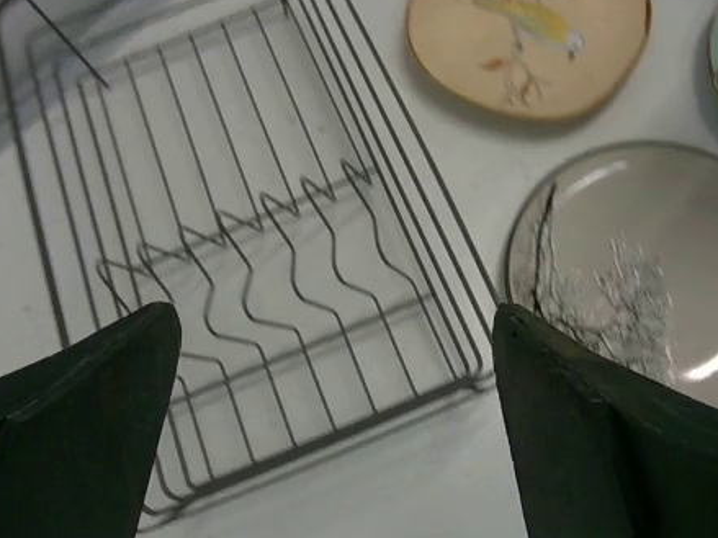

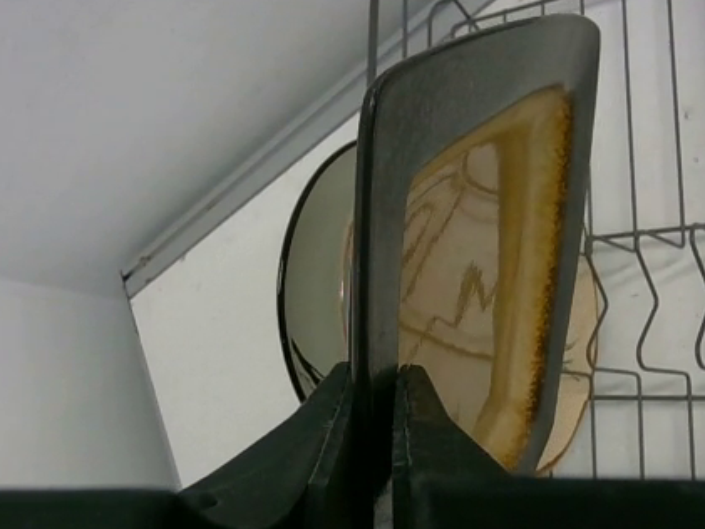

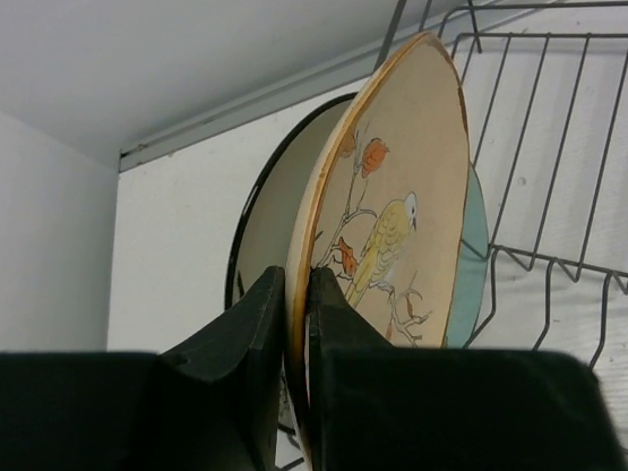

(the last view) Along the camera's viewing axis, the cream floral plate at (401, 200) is 211 mm out.
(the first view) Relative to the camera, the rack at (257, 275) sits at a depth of 496 mm.
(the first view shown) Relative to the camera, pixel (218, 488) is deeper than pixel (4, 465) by 369 mm.
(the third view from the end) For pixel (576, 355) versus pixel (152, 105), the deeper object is pixel (152, 105).
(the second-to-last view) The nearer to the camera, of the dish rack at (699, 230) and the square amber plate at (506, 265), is the square amber plate.
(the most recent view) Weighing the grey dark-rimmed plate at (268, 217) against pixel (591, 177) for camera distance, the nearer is the grey dark-rimmed plate at (268, 217).
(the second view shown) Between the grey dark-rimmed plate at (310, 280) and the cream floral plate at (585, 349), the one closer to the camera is the grey dark-rimmed plate.
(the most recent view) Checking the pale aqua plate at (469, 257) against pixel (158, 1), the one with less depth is the pale aqua plate at (469, 257).
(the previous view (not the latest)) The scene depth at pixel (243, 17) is 572 mm.
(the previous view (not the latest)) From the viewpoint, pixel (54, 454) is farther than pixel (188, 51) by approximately 102 mm.
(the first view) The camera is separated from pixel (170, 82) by 559 mm.
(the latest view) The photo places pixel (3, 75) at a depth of 516 mm.
